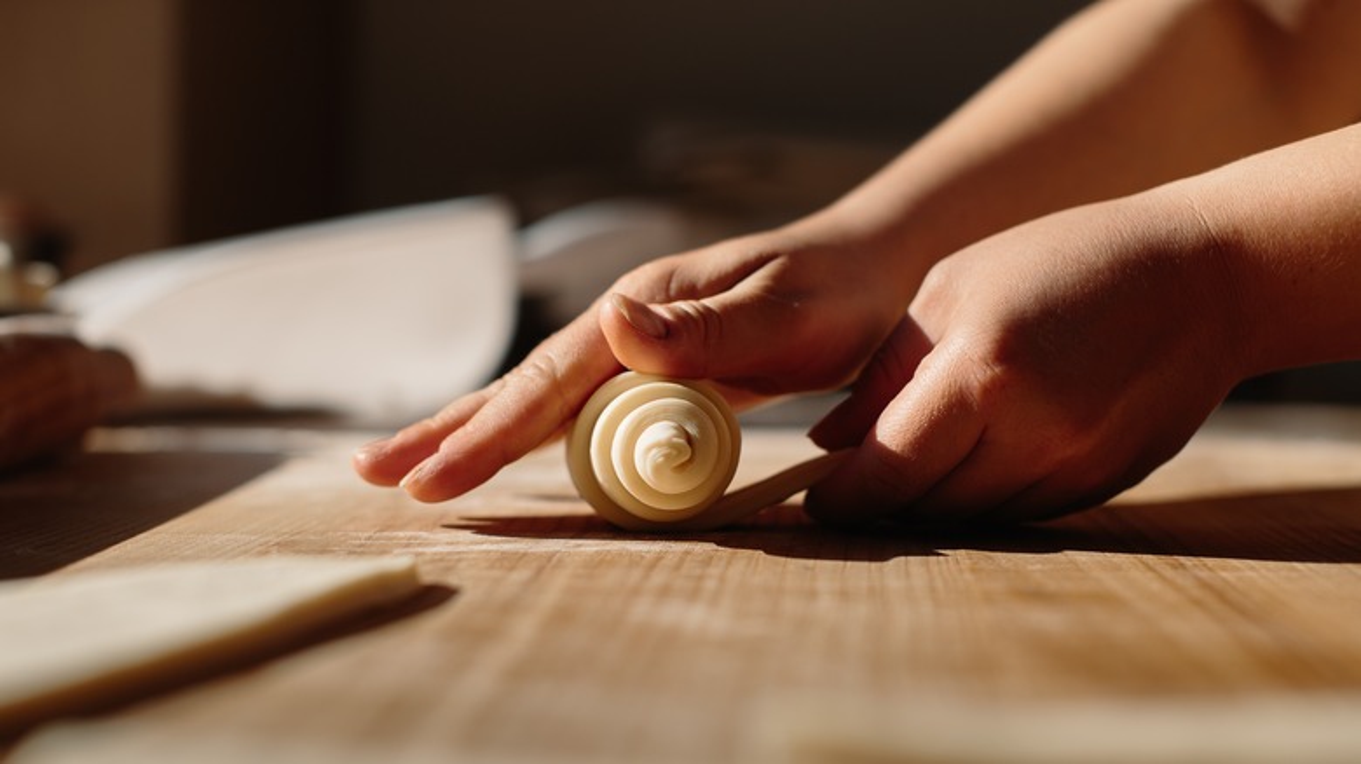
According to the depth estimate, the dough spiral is 55.1 cm from the camera.
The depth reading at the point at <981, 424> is 54.7 cm.
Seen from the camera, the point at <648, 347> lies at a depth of 56.1 cm.
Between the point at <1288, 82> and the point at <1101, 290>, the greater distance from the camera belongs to the point at <1288, 82>.
